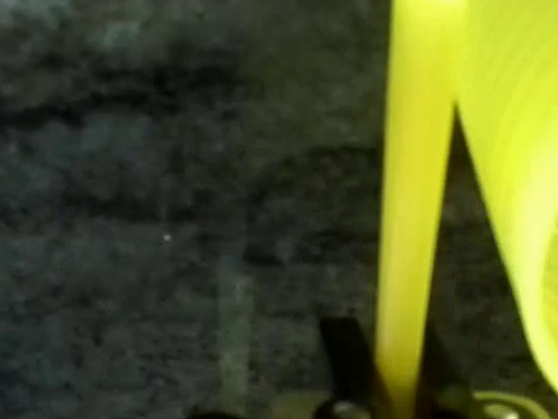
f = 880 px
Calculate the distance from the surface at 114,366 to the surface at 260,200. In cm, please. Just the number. 5.0
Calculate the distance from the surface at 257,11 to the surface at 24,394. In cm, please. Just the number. 9.6
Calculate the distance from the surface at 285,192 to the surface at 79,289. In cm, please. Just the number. 4.8
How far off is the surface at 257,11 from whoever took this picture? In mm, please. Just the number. 174
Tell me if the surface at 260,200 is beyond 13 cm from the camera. Yes
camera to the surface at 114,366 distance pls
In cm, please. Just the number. 19.3
